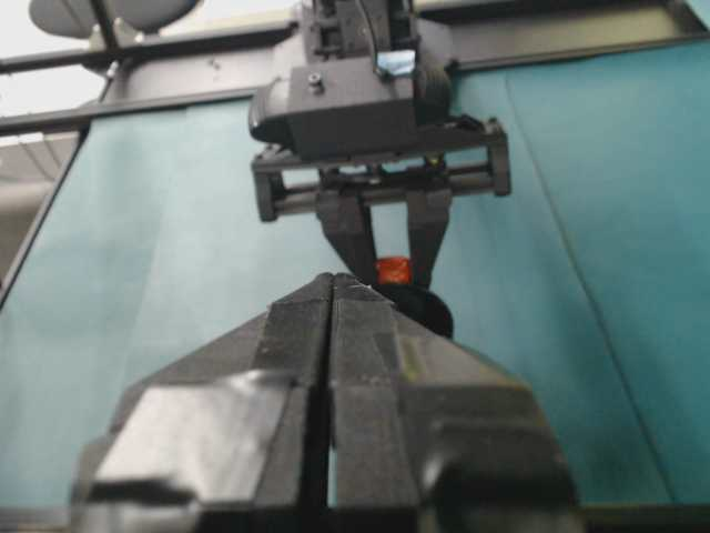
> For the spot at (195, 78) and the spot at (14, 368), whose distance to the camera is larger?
The spot at (195, 78)
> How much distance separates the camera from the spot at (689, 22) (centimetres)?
84.6 centimetres
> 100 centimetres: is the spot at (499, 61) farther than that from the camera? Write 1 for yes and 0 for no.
0
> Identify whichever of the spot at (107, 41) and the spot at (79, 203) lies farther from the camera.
The spot at (107, 41)
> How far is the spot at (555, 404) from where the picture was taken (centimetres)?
43.6 centimetres
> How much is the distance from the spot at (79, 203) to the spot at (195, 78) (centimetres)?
28.3 centimetres
